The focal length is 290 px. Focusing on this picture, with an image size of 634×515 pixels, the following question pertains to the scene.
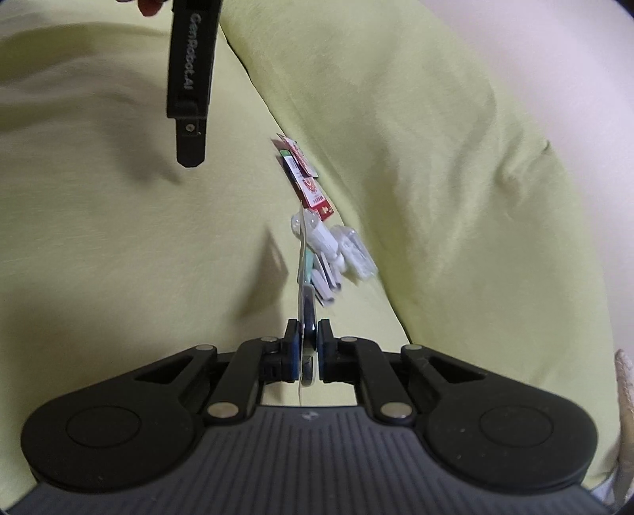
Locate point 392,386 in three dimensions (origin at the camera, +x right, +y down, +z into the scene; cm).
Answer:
(1.8, 3.0, 7.0)

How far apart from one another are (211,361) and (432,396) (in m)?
0.063

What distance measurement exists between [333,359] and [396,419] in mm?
44

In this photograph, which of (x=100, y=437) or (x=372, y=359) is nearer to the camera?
(x=100, y=437)

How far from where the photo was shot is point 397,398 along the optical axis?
2.56 inches

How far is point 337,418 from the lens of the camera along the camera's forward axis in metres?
0.060

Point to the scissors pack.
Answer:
(306,317)

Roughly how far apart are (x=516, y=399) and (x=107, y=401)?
98mm

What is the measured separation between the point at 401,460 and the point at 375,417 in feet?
0.047

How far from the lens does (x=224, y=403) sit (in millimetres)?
61

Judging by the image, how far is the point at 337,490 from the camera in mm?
39

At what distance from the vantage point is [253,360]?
84 mm

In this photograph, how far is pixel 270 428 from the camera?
0.055 m

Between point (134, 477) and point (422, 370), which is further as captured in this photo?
point (422, 370)

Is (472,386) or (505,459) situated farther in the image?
(472,386)

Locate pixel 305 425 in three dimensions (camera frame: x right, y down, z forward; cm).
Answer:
(-0.3, 3.3, 5.7)

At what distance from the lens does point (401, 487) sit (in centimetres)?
3.9

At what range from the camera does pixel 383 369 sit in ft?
0.264
